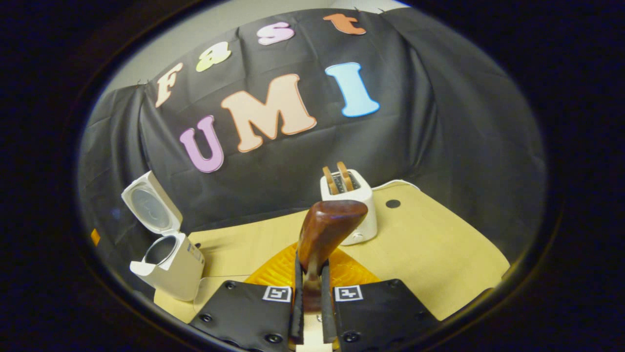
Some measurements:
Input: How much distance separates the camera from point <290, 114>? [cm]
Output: roughly 64.9 centimetres
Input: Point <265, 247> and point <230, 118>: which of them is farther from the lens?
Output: point <230, 118>
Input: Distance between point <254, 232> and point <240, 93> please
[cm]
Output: roughly 72.5 centimetres
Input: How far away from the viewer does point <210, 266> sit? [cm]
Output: roughly 41.1 centimetres
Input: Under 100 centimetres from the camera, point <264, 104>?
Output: yes
